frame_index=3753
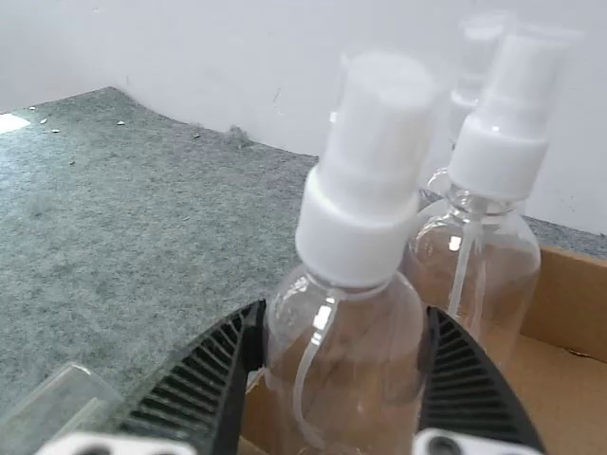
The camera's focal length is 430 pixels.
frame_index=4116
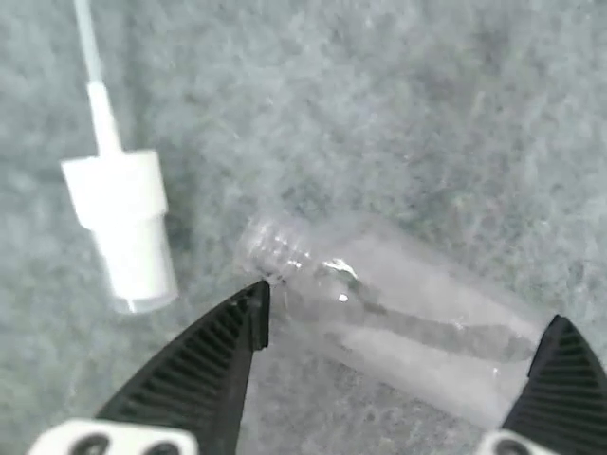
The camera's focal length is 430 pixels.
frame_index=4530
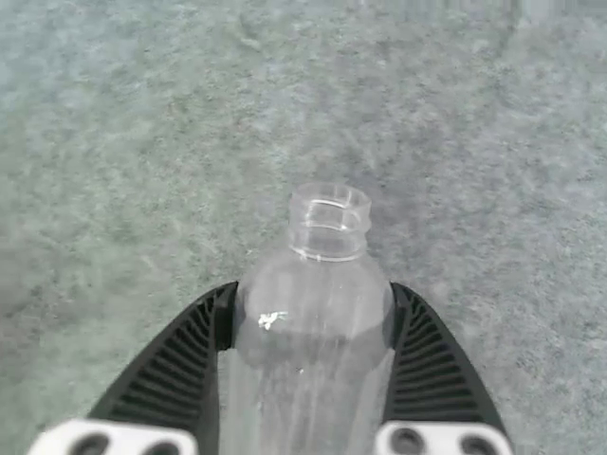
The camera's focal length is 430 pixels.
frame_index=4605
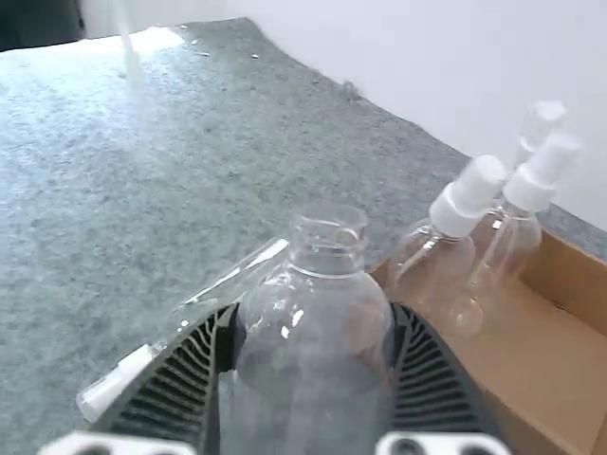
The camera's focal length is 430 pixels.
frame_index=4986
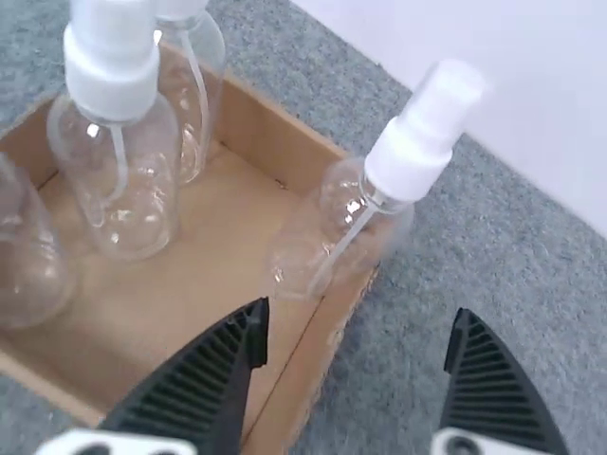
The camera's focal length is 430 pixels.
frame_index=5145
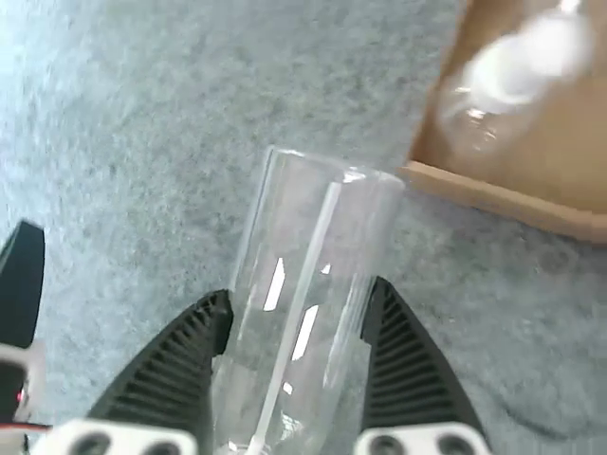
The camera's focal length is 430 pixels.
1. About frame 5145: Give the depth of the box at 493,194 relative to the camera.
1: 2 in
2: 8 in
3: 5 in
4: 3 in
2
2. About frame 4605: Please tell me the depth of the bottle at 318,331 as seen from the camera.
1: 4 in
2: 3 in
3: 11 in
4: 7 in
1
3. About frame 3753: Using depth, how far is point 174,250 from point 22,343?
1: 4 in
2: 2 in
1
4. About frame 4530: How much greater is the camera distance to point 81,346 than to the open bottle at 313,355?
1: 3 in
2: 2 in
1
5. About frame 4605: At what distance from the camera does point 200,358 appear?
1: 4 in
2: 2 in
1
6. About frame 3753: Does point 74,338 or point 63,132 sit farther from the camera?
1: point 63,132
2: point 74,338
1
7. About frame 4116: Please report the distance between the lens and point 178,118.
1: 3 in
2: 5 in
2
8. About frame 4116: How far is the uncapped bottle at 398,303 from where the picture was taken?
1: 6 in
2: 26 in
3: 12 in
1
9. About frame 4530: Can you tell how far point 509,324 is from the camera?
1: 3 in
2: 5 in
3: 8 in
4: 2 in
3
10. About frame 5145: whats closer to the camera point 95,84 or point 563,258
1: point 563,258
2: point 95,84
1
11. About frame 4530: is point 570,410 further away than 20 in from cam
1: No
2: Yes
1
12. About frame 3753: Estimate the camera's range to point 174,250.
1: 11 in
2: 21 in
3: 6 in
1
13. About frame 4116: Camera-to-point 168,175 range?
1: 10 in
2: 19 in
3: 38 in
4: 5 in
4
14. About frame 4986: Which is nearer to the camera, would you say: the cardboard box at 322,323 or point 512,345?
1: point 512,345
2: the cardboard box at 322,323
2
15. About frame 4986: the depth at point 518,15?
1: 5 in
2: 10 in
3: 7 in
2
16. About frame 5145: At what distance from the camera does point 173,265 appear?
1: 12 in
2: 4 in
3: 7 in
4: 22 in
1
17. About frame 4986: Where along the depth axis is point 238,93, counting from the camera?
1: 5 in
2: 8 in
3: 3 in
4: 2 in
2
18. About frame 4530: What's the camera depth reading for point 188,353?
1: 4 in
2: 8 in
1
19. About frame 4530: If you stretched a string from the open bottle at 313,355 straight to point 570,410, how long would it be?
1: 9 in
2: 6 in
2
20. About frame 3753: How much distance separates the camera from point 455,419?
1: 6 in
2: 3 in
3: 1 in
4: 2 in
2
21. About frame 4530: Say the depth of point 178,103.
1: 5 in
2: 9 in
2
